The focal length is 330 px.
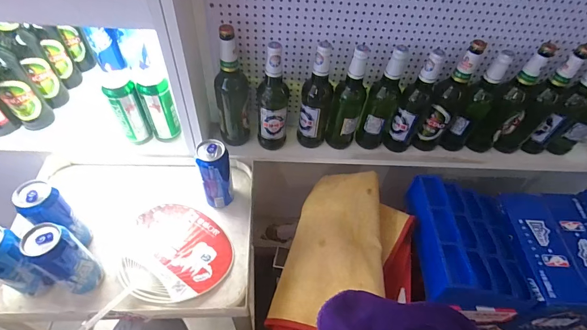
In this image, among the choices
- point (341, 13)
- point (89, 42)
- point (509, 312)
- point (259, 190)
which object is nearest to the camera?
point (341, 13)

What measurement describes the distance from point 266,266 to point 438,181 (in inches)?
23.23

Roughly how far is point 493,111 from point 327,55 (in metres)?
0.432

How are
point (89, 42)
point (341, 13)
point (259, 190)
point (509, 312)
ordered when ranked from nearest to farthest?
point (341, 13)
point (509, 312)
point (89, 42)
point (259, 190)

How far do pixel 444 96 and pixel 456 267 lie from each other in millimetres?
368

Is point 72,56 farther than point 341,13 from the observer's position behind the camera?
Yes

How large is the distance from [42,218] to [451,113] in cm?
85.6

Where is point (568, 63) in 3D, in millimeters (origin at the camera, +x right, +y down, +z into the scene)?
(581, -213, 704)

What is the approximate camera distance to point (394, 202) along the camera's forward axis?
109.1 centimetres

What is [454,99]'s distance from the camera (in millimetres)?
746

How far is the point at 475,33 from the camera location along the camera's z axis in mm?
683

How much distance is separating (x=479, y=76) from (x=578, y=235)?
0.459 metres

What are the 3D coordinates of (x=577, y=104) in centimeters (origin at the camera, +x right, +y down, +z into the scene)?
(65.9, -14.0, 77.4)

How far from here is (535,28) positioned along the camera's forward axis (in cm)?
68.6

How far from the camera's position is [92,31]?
0.840m

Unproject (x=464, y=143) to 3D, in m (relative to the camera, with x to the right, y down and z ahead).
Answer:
(0.433, -0.054, 0.845)

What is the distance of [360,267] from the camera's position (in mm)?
710

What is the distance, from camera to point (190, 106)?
2.205ft

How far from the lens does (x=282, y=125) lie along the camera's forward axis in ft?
2.473

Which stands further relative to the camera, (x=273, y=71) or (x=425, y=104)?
(x=425, y=104)

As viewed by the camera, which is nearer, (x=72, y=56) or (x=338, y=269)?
(x=338, y=269)

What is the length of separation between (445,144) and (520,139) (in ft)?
0.604

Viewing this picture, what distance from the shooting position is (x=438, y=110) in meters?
0.743
